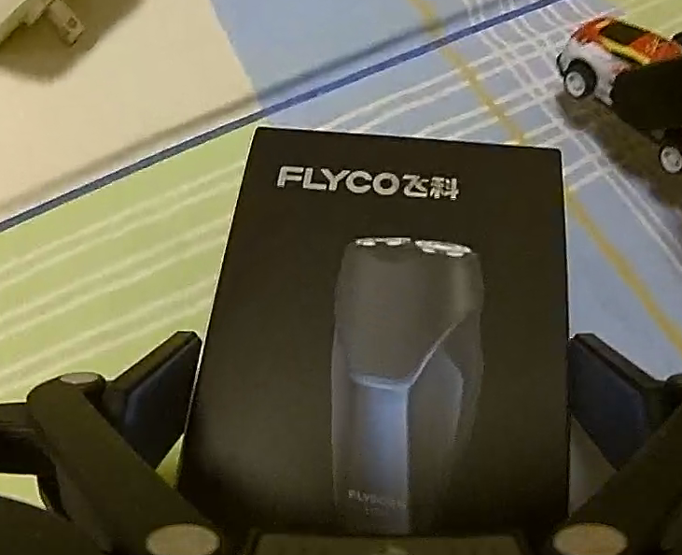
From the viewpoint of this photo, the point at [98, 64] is 240 mm away.
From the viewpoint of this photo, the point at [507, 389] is 131 mm away.
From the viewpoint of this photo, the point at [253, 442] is 130 mm away.
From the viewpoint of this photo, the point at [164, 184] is 218 mm away.
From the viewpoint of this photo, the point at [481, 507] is 122 mm away.
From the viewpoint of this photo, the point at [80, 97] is 234 mm away.
